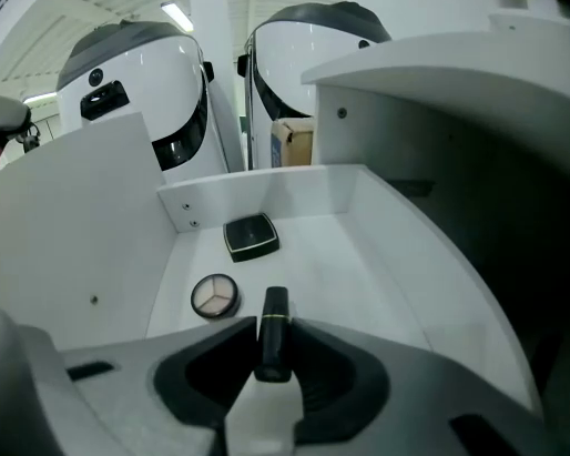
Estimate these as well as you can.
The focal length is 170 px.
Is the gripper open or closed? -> The gripper is closed around a dark tube.
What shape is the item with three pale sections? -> It is round.
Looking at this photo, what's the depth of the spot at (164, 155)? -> Depth: 418 mm.
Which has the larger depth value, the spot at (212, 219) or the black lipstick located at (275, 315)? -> the spot at (212, 219)
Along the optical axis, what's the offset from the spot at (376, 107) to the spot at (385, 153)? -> Around 47 mm deeper.
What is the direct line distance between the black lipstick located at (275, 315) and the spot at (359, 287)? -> Somewhere around 109 mm.
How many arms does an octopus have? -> An octopus has eight arms.
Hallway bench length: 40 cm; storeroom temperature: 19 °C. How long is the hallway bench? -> The hallway bench is 40 cm long.
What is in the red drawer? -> The drawer is white, not red.
